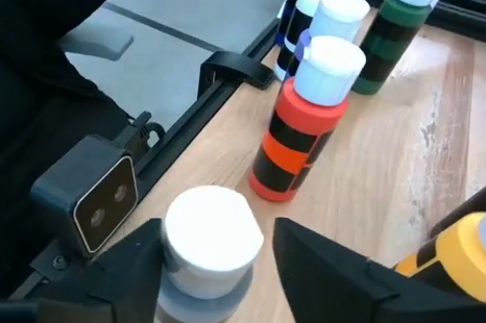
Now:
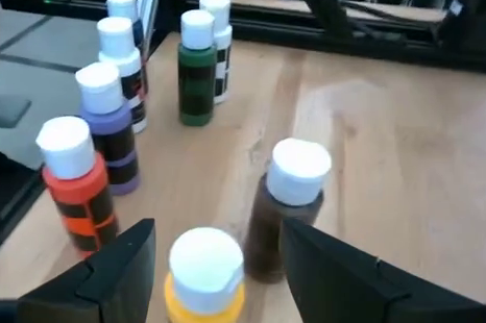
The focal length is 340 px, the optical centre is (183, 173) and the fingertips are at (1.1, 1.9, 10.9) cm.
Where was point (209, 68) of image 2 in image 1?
[413, 30]
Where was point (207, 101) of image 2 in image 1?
[390, 68]
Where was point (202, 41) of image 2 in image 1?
out of view
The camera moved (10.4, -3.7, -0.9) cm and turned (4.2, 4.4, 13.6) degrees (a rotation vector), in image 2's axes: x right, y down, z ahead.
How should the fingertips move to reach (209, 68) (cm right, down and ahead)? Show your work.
Match in image 1: (413, 30)
Lens distortion: small
With the camera's turn undone = (413, 30) rotated by (-4.2, -4.4, -13.6) degrees = (337, 21)
Shift in x = 337 - 209 = 128 px
Pixels from centre = 337 - 183 = 154 px
Depth = (focal length · move right - pixels from centre · move ahead) / shift = (340 · 10.4 - 154 · (-0.9)) / 128 = (3536 - (-138.6)) / 128 = 3674.6 / 128 = 28.7 cm
Right of the camera = (x - centre x) · depth / focal length = (209 - 183) · 28.7 / 340 = 2.2 cm
Down from the camera = (y - centre y) · depth / focal length = (68 - 173) · 28.7 / 340 = -8.9 cm
Offset = (right, down, depth) - fingertips = (2.2, -8.9, 28.7) - (1.1, 1.9, 10.9) = (1.1, -10.8, 17.8) cm
If I closed now, would that point be between the fingertips? no
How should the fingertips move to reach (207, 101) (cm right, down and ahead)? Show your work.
Match in image 1: (390, 68)
Lens distortion: small
With the camera's turn undone = (390, 68) rotated by (-4.2, -4.4, -13.6) degrees = (326, 58)
Shift in x = 326 - 207 = 119 px
Pixels from centre = 326 - 183 = 143 px
Depth = (focal length · move right - pixels from centre · move ahead) / shift = (340 · 10.4 - 143 · (-0.9)) / 119 = (3536 - (-128.7)) / 119 = 3664.7 / 119 = 30.8 cm
Right of the camera = (x - centre x) · depth / focal length = (207 - 183) · 30.8 / 340 = 2.2 cm
Down from the camera = (y - centre y) · depth / focal length = (101 - 173) · 30.8 / 340 = -6.5 cm
Offset = (right, down, depth) - fingertips = (2.2, -6.5, 30.8) - (1.1, 1.9, 10.9) = (1.1, -8.4, 19.9) cm
If I closed now, would that point be between the fingertips? no
